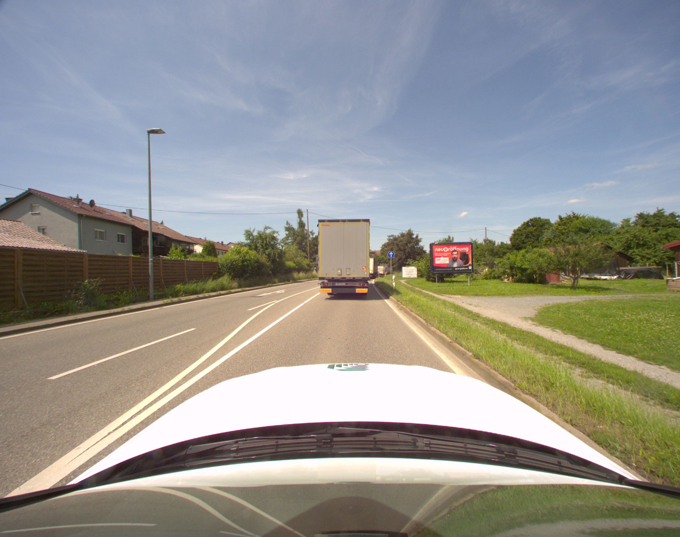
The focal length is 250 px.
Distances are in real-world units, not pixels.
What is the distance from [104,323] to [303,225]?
4843 centimetres

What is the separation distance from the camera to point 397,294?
44.0 ft

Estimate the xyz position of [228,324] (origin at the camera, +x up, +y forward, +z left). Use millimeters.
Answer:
(-1592, 7112, 3245)

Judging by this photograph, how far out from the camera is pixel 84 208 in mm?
29752

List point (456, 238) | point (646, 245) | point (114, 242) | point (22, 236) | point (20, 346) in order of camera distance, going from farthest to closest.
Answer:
point (456, 238) > point (646, 245) > point (114, 242) > point (22, 236) > point (20, 346)

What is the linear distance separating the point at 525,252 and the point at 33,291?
104 feet

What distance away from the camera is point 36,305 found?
780cm

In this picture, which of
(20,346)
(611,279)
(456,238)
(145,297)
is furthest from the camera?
(456,238)

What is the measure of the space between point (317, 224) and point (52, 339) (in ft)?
31.1

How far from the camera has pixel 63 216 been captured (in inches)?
1040

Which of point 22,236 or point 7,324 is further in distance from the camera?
point 22,236

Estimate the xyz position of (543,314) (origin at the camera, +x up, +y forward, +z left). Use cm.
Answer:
(-173, 946, -741)

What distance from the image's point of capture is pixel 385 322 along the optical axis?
7.32m

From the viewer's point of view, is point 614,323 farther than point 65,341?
Yes

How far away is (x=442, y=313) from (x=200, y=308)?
9.01 metres

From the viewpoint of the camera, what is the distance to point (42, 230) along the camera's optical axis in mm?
26635

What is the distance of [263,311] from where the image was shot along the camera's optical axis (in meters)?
9.49

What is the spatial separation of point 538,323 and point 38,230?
42.5m

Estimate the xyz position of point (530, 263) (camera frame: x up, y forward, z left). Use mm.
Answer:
(321, 23201, -16943)

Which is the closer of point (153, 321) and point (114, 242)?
point (153, 321)

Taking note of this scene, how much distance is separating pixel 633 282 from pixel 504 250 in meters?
37.4

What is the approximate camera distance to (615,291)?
18440 millimetres

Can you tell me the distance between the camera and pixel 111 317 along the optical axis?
8.30 metres
